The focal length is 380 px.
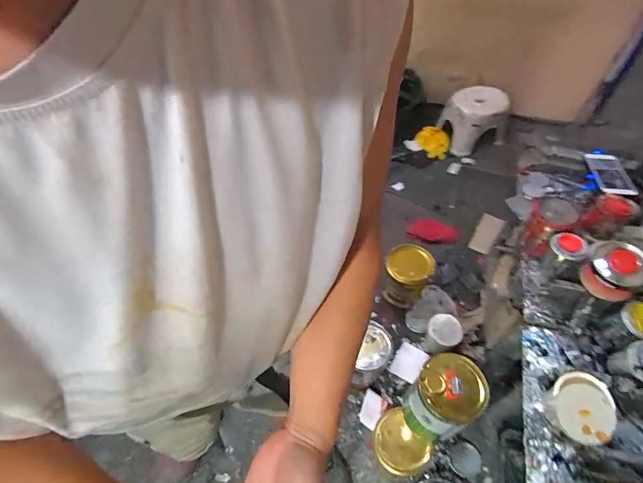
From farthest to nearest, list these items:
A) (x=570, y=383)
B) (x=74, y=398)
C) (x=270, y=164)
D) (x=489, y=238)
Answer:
(x=489, y=238) > (x=570, y=383) > (x=74, y=398) > (x=270, y=164)

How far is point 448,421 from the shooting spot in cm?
83.7

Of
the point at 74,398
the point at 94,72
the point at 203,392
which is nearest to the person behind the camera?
the point at 94,72

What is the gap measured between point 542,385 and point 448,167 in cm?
150.9

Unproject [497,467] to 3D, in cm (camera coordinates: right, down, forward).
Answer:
(49.0, 63.0, 99.9)

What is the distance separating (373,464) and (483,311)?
69.5 centimetres

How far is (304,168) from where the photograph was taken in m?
0.228

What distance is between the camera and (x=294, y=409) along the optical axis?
1.316 feet

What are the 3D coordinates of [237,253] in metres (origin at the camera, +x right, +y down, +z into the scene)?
(-0.055, 0.009, 0.254)

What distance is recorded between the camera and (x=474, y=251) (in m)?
1.666

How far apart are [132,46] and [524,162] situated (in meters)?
1.198

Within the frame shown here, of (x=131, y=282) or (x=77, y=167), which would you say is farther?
(x=131, y=282)

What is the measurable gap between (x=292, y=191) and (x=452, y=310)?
1238mm

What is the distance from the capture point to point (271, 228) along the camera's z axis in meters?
0.251

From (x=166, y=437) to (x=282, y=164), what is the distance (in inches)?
26.00

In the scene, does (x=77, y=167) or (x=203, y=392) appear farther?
(x=203, y=392)

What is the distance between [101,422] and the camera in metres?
0.316

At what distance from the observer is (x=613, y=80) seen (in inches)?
74.41

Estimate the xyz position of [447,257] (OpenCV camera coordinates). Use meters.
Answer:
(0.578, 0.073, 1.703)

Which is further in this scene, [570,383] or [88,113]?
[570,383]

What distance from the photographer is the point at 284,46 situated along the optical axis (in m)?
0.182

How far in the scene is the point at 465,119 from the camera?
79.78 inches
